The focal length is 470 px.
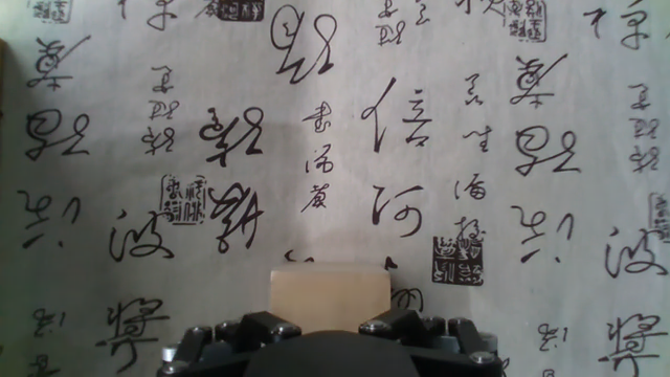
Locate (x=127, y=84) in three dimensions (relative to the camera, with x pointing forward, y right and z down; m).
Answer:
(0.297, -0.132, -0.063)

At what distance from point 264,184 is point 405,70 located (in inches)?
4.52

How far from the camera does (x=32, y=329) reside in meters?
0.28

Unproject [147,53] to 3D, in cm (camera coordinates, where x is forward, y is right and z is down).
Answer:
(29.9, -12.0, -8.2)

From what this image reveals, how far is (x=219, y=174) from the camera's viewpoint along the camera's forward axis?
0.29 m

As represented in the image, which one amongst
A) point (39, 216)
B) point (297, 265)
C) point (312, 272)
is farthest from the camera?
point (39, 216)

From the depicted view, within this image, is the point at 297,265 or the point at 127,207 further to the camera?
the point at 127,207

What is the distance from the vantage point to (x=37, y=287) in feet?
0.93

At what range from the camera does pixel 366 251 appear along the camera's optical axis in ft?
0.95

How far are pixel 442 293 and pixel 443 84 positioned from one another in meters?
0.13

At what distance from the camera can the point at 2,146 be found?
11.46 inches

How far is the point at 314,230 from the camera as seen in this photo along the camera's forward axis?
0.951 feet

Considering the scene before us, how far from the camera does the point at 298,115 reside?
0.972ft

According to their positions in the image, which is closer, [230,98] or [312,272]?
[312,272]

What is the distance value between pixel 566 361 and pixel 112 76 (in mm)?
328

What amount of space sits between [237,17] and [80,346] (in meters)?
0.22

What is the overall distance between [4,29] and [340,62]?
0.697 ft

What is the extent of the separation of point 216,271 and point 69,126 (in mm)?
128

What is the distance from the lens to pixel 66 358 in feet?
0.92

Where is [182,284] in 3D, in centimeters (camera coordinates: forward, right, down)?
(28.6, -9.4, 6.0)

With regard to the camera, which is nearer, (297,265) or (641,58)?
(297,265)

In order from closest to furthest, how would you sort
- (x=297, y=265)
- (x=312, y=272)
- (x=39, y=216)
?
(x=312, y=272) → (x=297, y=265) → (x=39, y=216)

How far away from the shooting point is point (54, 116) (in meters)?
0.29
